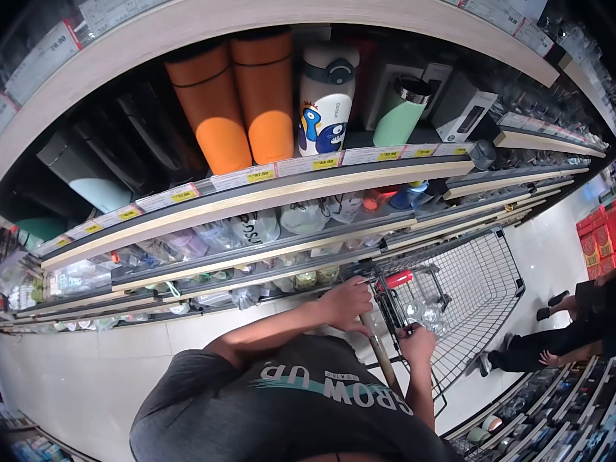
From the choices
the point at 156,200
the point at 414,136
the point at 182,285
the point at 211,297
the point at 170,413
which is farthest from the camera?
the point at 211,297

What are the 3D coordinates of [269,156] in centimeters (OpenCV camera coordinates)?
(-5.5, -10.8, 32.9)

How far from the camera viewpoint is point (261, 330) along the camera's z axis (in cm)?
42.9

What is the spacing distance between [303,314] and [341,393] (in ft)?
0.736

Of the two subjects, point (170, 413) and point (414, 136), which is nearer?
point (170, 413)

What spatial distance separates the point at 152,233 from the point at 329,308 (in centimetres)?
37.2

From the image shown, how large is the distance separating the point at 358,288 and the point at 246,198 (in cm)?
32.5

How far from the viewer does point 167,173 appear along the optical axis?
295 millimetres

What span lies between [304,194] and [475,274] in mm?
1158

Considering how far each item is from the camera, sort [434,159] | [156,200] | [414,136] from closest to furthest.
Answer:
[156,200] → [434,159] → [414,136]

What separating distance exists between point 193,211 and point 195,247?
0.847ft

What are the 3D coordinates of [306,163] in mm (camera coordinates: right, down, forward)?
(-2, -97, 334)

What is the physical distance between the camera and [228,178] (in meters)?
0.315

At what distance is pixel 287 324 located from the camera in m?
0.451

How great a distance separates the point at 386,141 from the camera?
35.6 centimetres

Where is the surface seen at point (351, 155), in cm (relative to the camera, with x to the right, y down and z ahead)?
(6.5, -11.3, 33.9)

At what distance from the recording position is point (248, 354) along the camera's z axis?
0.361 m

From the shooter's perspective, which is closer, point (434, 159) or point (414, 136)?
point (434, 159)

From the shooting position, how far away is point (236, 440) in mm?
139

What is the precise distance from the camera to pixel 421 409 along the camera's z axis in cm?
35.8

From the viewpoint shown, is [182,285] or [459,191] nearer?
[459,191]

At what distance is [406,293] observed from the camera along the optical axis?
103.6cm

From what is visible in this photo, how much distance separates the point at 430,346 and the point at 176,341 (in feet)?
5.157
